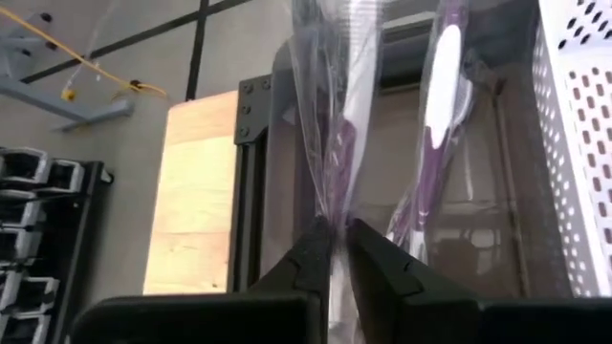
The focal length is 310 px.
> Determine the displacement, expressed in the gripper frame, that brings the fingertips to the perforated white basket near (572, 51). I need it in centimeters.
The perforated white basket is 15.2 centimeters to the right, 6.3 centimeters up and 10.8 centimeters forward.
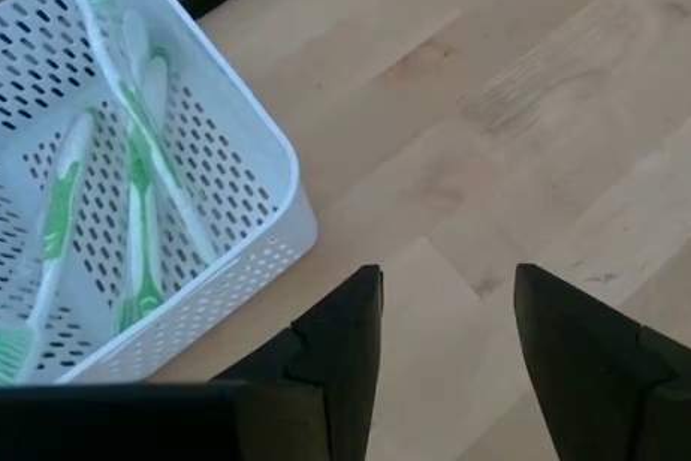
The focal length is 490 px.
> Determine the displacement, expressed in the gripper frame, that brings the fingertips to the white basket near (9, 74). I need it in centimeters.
The white basket is 22.4 centimeters to the left, 2.9 centimeters up and 17.1 centimeters forward.
